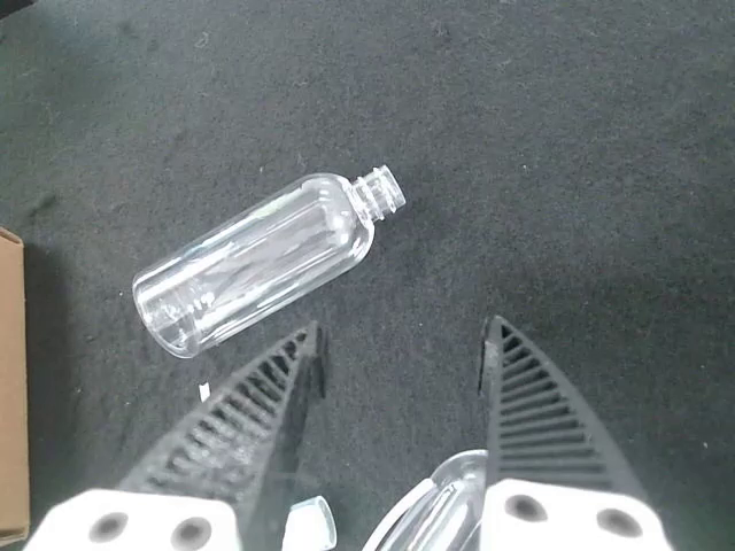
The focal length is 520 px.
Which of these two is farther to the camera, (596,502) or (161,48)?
(161,48)

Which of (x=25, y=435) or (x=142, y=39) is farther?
(x=142, y=39)

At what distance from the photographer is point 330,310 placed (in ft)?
0.71

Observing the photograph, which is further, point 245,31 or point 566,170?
point 245,31

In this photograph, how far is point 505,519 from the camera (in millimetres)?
72

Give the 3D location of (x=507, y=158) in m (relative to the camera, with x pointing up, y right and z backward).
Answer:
(0.048, 0.062, -0.220)

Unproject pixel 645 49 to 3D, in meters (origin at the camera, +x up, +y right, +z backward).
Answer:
(0.093, 0.120, -0.219)

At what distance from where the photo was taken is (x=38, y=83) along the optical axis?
314 millimetres

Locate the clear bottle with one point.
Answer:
[257, 262]

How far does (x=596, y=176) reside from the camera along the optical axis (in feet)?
0.68

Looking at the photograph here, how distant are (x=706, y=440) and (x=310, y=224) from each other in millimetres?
159

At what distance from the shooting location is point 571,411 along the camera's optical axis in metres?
0.10

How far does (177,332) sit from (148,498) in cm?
14.2

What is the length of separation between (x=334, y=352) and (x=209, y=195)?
10.2 cm

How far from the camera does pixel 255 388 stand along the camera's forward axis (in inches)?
4.25

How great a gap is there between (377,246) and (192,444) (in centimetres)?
14.1

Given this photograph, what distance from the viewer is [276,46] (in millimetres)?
273

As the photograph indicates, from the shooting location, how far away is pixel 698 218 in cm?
19.3
